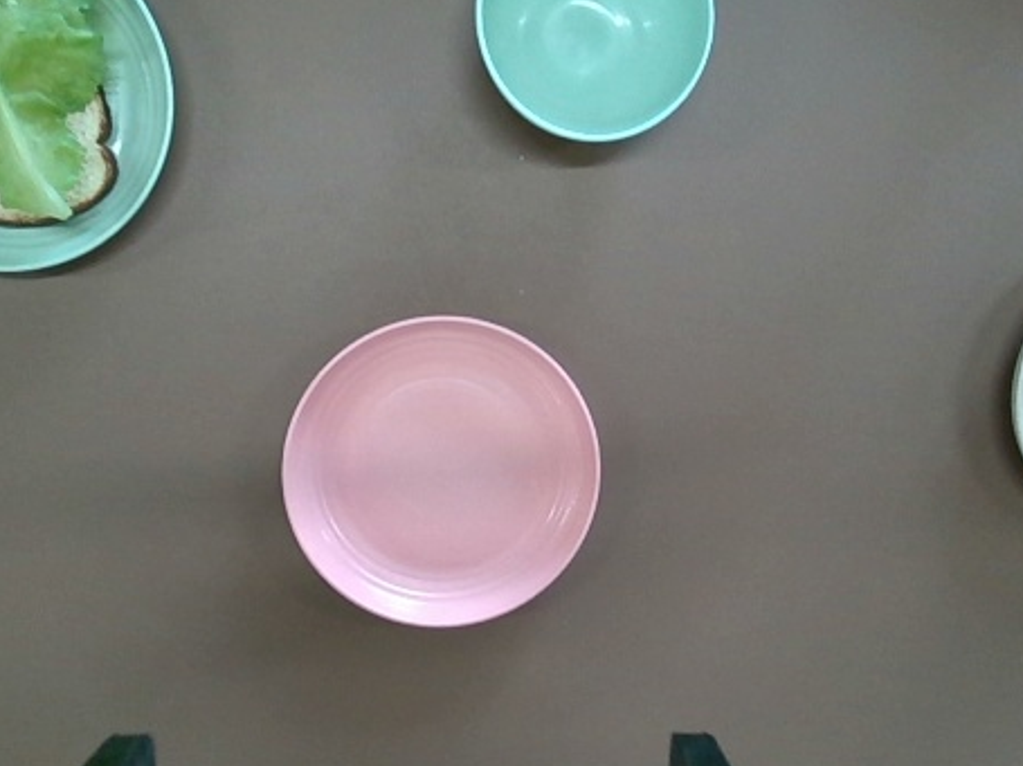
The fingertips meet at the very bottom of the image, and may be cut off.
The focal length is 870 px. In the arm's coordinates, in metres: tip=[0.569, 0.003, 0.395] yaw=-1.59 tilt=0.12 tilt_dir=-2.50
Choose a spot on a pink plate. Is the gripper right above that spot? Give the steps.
Pink plate: at (441, 450)
Where the gripper would land: (408, 410)
Error right in the picture ≈ 0.021 m
Error up in the picture ≈ -0.027 m
Picture right, in the arm's axes = (cos(yaw), sin(yaw)) = (cos(-1.59), sin(-1.59)) = (-0.019, -1.000)
Picture up, in the arm's axes = (-sin(yaw), cos(yaw)) = (1.000, -0.019)
Move = error right × picture right + error up × picture up = 0.021 × (-0.019, -1.000) + (-0.027) × (1.000, -0.019) = (-0.027, -0.020) m
New position = tip + move = (0.569, 0.003) + (-0.027, -0.020) = (0.542, -0.017) m
Distance to move = √((-0.027)² + (-0.020)²) = 0.034 m
Lined up (within 0.02 m)? 0.034 ≥ 0.02, so no
